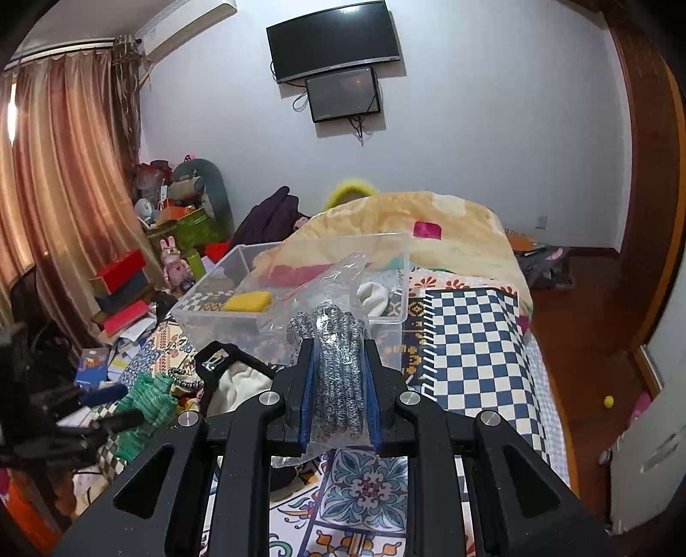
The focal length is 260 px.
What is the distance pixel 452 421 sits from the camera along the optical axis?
6.7 cm

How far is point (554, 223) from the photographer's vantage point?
4.318 feet

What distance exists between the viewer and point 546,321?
39.64 inches

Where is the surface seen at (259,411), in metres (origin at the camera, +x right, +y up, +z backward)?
(-0.022, -0.037, -0.069)

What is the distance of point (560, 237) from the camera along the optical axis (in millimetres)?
1347

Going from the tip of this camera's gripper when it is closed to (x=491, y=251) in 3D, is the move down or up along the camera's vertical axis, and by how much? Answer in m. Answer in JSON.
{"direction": "up", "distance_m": 0.128}

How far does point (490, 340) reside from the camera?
0.23 m

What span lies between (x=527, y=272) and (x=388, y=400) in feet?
4.88

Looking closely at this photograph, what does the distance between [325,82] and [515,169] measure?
4.043 feet

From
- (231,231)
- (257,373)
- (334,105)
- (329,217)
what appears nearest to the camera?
(257,373)

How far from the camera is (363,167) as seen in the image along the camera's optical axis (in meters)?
1.48

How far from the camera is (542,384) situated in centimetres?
40.5

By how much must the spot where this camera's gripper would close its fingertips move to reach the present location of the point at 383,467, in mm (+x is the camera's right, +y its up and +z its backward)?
(35, -101, -33)

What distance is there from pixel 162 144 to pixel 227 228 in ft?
3.22

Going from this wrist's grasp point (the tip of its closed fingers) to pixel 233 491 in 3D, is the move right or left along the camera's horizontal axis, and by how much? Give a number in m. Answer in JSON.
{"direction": "left", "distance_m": 0.023}

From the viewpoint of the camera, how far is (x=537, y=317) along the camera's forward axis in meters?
1.04

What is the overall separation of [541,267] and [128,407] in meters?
1.60

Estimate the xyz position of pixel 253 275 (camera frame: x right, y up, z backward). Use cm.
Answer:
(-13.0, 1.5, -40.7)

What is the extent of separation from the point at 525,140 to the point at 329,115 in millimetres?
1190

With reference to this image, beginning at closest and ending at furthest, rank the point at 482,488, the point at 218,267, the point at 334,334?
the point at 482,488, the point at 334,334, the point at 218,267

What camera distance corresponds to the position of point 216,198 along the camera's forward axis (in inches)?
64.29

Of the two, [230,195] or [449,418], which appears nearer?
[449,418]

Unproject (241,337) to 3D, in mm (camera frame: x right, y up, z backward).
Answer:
(-97, -55, -259)

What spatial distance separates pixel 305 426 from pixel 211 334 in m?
0.24

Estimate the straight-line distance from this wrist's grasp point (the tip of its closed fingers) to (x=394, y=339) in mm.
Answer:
90

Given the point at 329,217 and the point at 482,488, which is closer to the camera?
the point at 482,488

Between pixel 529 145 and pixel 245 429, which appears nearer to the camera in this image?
pixel 245 429
